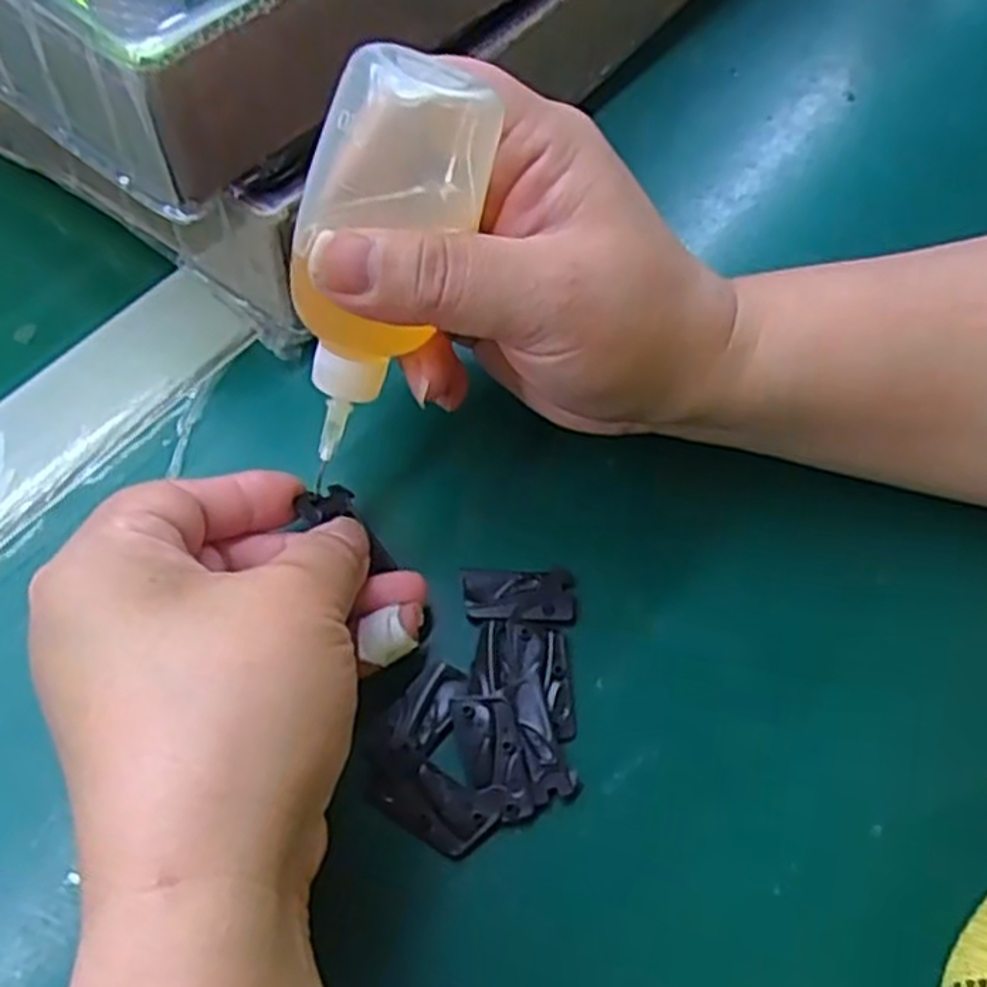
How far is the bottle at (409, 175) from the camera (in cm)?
24.5
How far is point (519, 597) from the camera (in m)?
0.281
